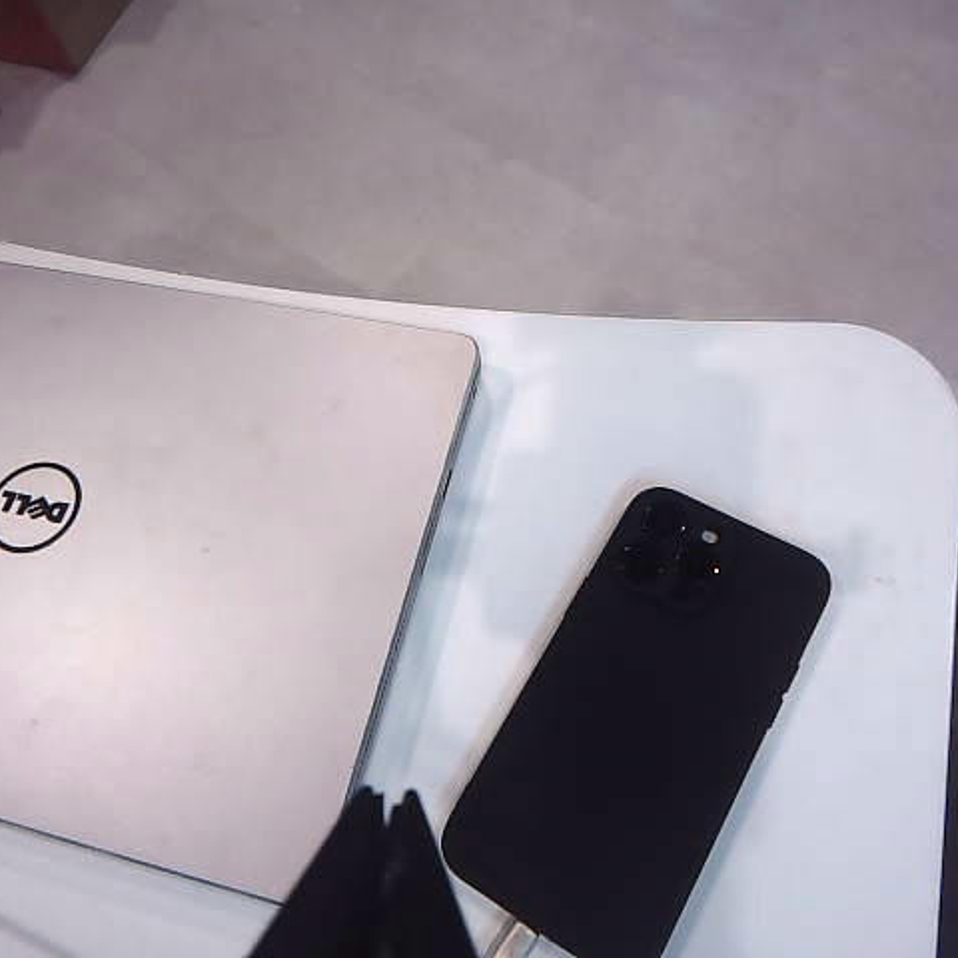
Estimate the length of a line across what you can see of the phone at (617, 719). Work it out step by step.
Real span ≈ 8.1 cm
Endpoints: (529, 677), (743, 780)
Span in pixels = √((743 - 529)² + (780 - 677)²) = 237 px
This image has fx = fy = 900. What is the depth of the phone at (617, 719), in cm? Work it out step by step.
Depth = focal length · real span / span in pixels = 900 · 8.1 / 237 = 30.8 cm
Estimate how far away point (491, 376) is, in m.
0.402
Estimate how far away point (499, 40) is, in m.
1.493
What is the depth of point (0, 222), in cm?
143.9
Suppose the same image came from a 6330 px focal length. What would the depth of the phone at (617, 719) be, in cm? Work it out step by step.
Depth = focal length · real span / span in pixels = 6330 · 8.1 / 237 = 216.3 cm
